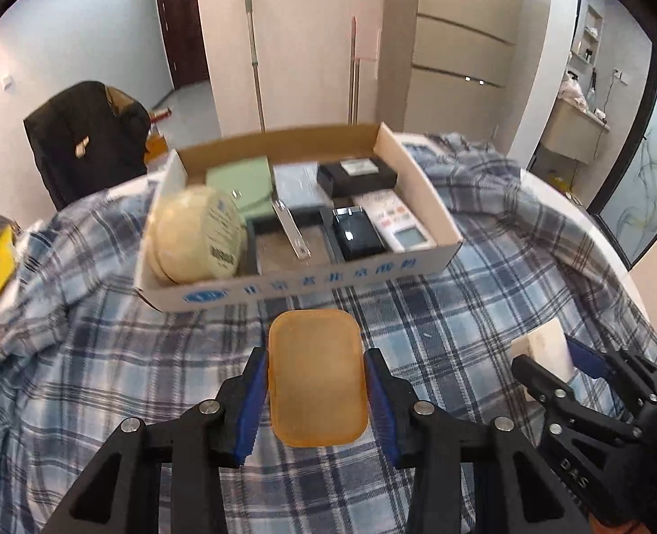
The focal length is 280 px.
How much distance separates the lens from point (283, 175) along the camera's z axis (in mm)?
254

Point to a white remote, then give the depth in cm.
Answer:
(400, 225), 22.7 cm

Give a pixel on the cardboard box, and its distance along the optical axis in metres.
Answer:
(308, 284), 0.190 metres

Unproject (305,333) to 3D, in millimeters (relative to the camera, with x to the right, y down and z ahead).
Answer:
(-10, 29, 117)

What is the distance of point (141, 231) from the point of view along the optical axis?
23.5 cm

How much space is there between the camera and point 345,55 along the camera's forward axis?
1.177 meters

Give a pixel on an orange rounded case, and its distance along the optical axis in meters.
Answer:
(317, 378), 0.111 meters

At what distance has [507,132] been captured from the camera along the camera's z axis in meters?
1.268

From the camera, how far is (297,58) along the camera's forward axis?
1.164 meters

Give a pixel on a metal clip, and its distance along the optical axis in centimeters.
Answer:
(292, 232), 21.3 centimeters

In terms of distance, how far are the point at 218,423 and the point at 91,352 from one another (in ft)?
0.636

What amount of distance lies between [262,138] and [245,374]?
0.259 metres

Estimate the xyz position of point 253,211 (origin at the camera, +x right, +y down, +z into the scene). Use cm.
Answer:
(-7.0, -5.3, 25.0)

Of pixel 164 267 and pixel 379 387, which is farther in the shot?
pixel 164 267

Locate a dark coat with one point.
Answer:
(88, 133)

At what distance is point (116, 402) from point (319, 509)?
15.7 cm

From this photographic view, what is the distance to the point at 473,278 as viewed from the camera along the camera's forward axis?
220mm

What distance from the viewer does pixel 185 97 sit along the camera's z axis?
2707mm

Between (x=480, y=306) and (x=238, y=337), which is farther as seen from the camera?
(x=480, y=306)

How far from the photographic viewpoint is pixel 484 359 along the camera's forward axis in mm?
176

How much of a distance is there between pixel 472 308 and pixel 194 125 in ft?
8.721

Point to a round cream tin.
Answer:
(198,234)

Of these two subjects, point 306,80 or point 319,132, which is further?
point 306,80
